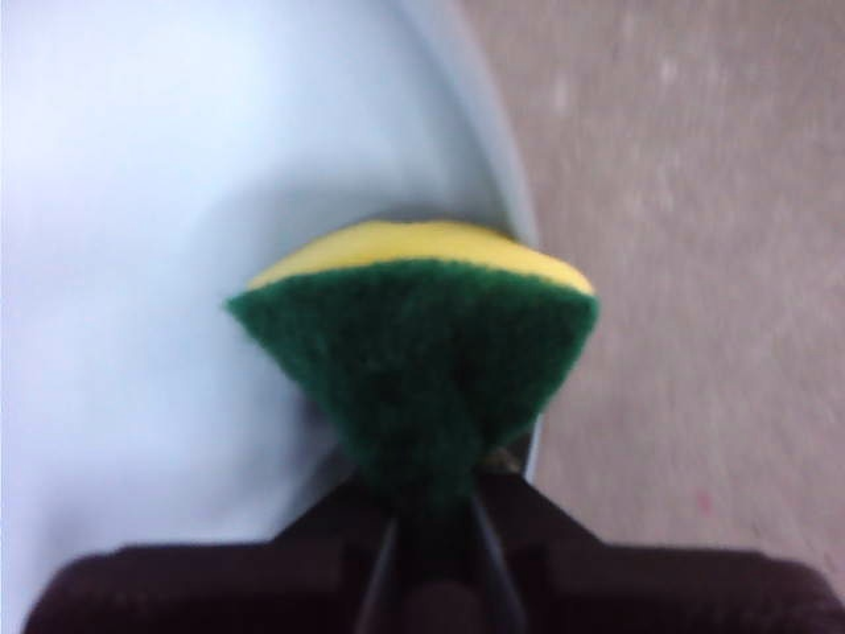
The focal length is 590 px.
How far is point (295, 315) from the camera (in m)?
0.093
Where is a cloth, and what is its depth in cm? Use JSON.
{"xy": [416, 357], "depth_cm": 8.9}
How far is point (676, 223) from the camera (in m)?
0.377
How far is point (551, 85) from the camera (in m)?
0.372
